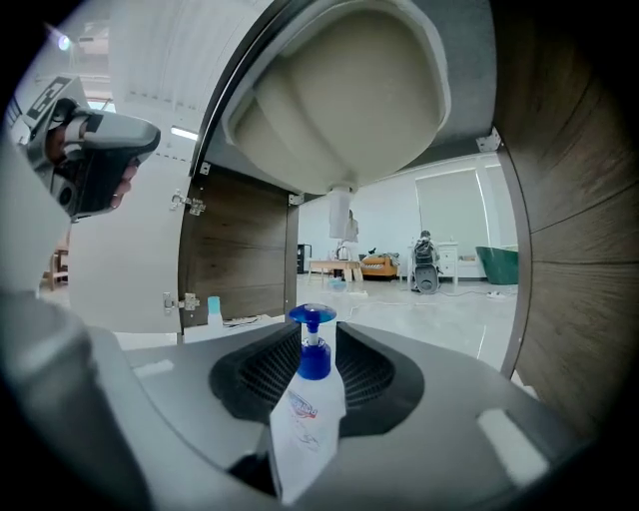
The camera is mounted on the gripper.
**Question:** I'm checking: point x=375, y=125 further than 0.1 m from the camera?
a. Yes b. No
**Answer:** a

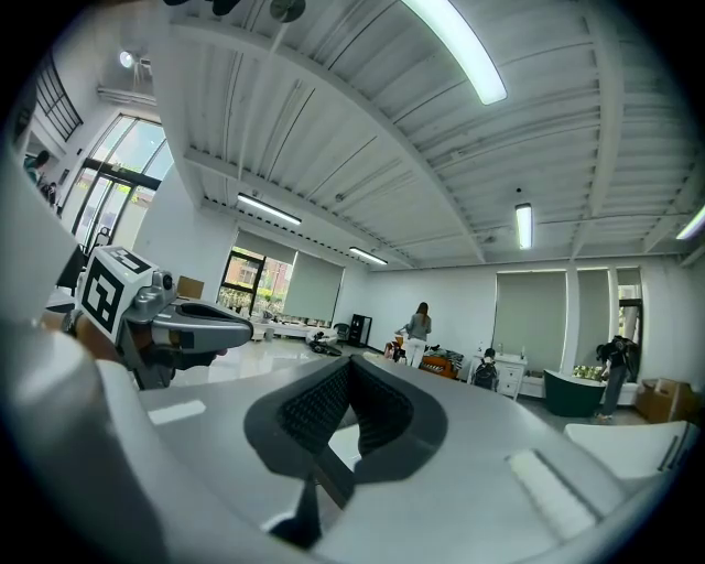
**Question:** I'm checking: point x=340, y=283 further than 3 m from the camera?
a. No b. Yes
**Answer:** b

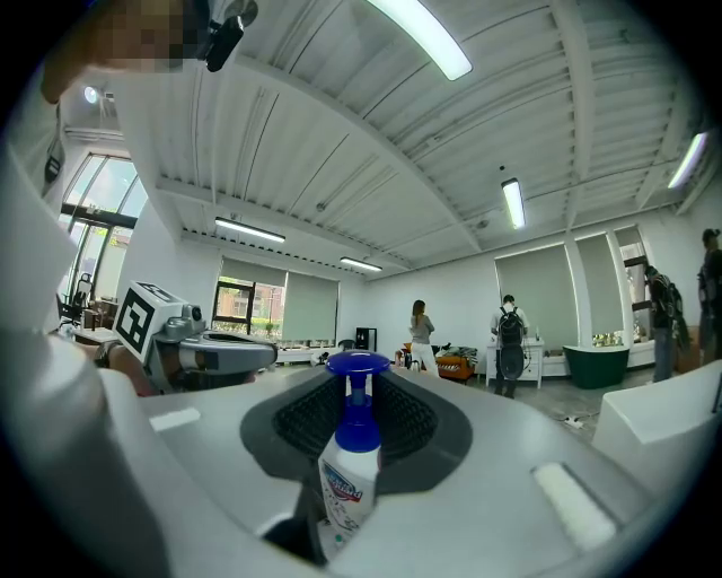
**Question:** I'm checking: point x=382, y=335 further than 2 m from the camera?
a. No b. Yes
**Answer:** b

